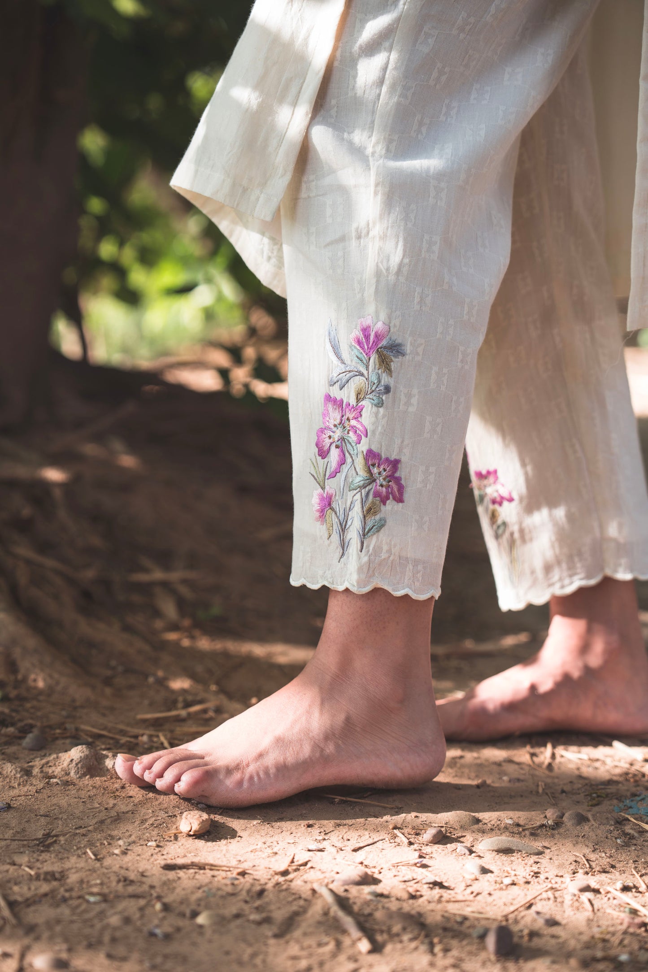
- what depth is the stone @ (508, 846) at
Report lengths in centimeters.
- It's roughly 95 cm from the lens.
